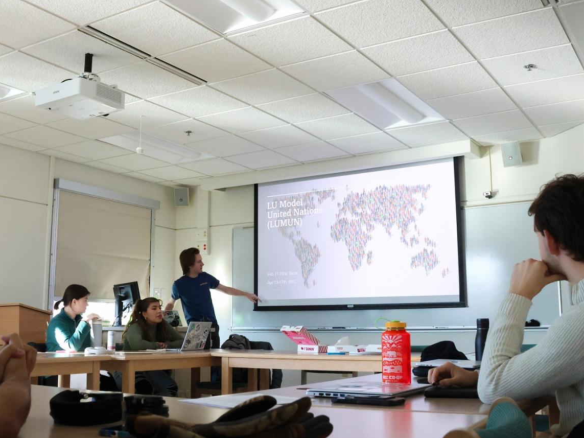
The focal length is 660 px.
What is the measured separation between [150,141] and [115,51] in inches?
90.7

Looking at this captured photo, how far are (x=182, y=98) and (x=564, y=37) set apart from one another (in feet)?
9.68

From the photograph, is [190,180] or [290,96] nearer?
[290,96]

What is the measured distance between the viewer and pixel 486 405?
1531mm

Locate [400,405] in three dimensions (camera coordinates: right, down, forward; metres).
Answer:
(0.25, 0.42, 1.51)

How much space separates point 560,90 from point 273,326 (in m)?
4.25

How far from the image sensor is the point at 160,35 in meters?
4.30

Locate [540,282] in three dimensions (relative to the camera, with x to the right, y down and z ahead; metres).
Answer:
(0.60, 0.15, 1.62)

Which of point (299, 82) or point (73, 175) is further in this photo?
point (73, 175)

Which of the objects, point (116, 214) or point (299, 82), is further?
point (116, 214)

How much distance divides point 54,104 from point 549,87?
3852 millimetres

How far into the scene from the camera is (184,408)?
1.33 m

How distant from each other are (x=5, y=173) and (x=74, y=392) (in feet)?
20.3

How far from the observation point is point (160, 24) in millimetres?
4145

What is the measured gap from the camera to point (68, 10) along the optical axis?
3939 millimetres

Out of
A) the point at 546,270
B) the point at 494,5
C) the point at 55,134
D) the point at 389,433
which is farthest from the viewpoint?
the point at 55,134

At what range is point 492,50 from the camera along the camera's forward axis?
468cm

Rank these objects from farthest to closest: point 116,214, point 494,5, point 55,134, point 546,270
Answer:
point 116,214
point 55,134
point 494,5
point 546,270

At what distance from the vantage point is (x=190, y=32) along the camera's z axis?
4271 mm

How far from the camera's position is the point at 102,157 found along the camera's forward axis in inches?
288

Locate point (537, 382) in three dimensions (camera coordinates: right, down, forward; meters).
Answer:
(0.51, 0.34, 1.41)

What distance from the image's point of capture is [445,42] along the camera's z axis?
4522 millimetres

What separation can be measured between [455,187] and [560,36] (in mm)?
2700
